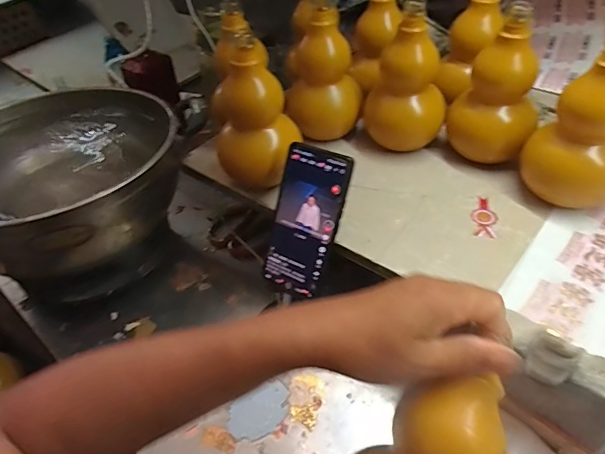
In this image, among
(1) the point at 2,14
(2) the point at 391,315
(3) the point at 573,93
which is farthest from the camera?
(1) the point at 2,14

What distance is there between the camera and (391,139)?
554 mm

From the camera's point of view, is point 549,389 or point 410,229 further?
point 410,229

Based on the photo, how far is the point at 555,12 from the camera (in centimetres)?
62.7

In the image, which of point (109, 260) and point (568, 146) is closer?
point (568, 146)

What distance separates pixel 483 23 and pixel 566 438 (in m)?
0.46

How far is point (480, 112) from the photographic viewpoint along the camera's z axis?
49.0cm

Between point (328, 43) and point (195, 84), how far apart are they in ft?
1.76

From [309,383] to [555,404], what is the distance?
0.24 metres

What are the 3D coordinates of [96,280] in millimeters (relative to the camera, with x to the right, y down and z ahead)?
(-254, 66, 531)

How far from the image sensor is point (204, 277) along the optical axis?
60.0cm

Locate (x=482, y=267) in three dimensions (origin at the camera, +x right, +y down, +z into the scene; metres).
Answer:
(0.176, 0.039, 0.418)

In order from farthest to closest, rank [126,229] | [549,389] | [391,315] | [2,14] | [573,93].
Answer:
1. [2,14]
2. [126,229]
3. [573,93]
4. [549,389]
5. [391,315]

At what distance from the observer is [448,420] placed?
0.26 m

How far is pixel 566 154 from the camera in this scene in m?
0.43

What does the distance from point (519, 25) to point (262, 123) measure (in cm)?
28.6

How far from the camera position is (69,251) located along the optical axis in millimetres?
471

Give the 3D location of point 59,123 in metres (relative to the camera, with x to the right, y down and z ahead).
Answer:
(-0.355, -0.152, 0.627)

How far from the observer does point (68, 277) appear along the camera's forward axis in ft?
1.68

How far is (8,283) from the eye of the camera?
60.5 centimetres

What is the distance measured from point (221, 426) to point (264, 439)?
0.05m

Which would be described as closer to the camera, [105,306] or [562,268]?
[562,268]

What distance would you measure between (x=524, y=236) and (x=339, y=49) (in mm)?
304
